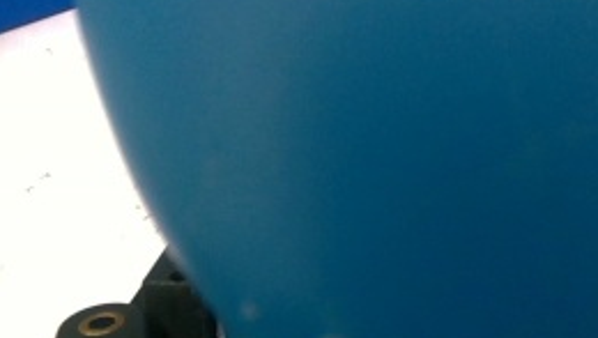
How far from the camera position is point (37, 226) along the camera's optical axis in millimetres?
228

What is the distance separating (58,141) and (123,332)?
0.231m

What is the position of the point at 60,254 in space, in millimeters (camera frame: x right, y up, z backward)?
(-102, -37, -215)

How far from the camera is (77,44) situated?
0.365 meters

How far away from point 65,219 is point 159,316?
0.171m

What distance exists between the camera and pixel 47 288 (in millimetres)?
201

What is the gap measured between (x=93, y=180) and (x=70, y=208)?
0.065 ft

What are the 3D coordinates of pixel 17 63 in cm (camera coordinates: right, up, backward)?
(-19.0, 7.1, -34.9)

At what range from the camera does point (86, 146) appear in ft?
0.897

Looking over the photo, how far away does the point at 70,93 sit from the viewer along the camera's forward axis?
0.315 meters

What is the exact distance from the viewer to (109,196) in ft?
0.793

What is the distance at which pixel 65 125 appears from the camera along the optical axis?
0.289m

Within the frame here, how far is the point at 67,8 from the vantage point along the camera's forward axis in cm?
40.9

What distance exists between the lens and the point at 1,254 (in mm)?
217

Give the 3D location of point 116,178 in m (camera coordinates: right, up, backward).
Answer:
(-0.090, -0.005, -0.251)
